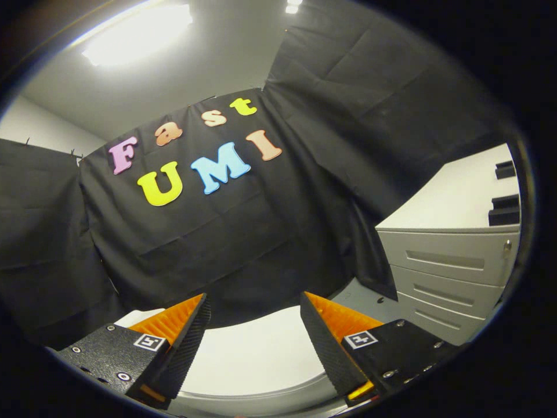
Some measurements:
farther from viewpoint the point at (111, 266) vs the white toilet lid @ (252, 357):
The point at (111, 266).
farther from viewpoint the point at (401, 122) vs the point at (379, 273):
The point at (379, 273).
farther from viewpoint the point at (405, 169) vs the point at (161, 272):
The point at (161, 272).
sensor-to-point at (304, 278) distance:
45.6 inches.
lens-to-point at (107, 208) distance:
36.1 inches.
